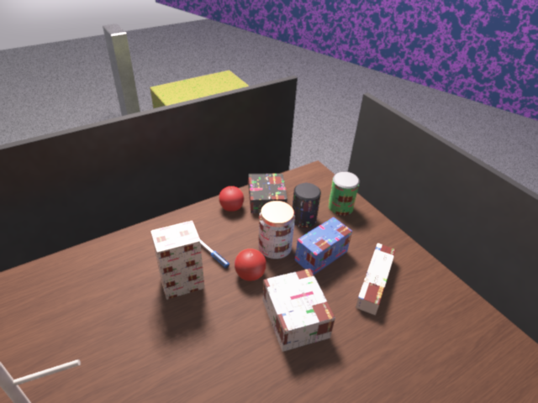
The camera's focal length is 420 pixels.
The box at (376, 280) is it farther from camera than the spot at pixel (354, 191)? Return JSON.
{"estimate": false}

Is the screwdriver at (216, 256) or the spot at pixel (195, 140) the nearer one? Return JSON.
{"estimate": "screwdriver at (216, 256)"}

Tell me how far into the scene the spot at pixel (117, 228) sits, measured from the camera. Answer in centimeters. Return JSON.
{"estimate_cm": 135.6}

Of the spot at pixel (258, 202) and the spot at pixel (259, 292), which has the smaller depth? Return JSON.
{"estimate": "spot at pixel (259, 292)"}

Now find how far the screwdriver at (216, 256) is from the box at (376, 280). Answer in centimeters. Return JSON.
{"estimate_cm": 39.7}

